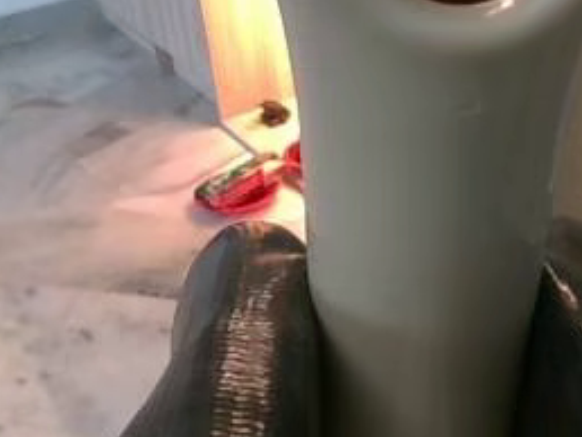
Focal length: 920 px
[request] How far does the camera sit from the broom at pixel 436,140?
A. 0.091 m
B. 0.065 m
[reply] B
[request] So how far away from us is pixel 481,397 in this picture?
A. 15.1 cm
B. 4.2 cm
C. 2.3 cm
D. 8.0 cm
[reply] D
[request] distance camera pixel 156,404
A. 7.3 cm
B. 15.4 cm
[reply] A
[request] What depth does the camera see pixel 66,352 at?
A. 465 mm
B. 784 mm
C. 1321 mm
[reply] C
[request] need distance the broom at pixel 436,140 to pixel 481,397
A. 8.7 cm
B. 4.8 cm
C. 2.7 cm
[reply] C
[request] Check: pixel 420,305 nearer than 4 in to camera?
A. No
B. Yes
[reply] B
